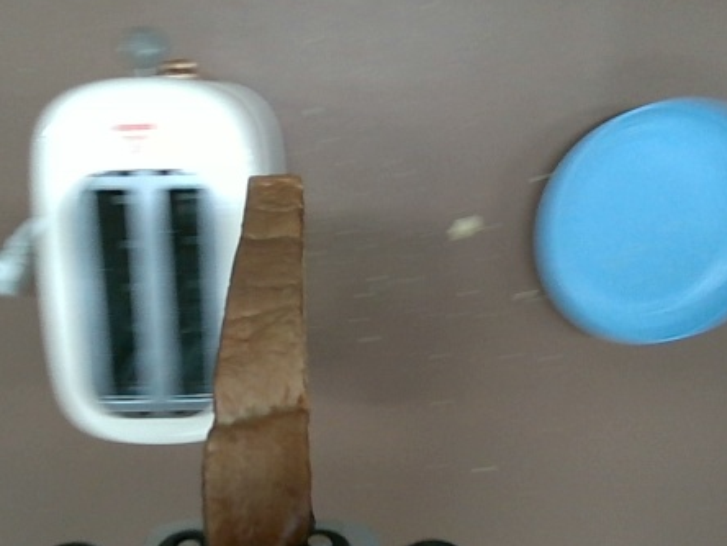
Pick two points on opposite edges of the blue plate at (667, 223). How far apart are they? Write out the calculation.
Physical size ≈ 19.8 cm
Opposite edges: (630, 112), (703, 332)
Size in pixels = √((703 − 630)² + (332 − 112)²) = 232 px
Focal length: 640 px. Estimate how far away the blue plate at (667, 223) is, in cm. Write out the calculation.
Distance from the camera = focal length × physical size ÷ size in pixels = 640 × 19.8 ÷ 232 = 54.6 cm
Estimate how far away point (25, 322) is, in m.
0.54
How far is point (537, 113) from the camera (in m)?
0.51
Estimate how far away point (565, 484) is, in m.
0.59
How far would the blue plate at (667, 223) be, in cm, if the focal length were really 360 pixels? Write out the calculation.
Distance from the camera = focal length × physical size ÷ size in pixels = 360 × 19.8 ÷ 232 = 30.7 cm
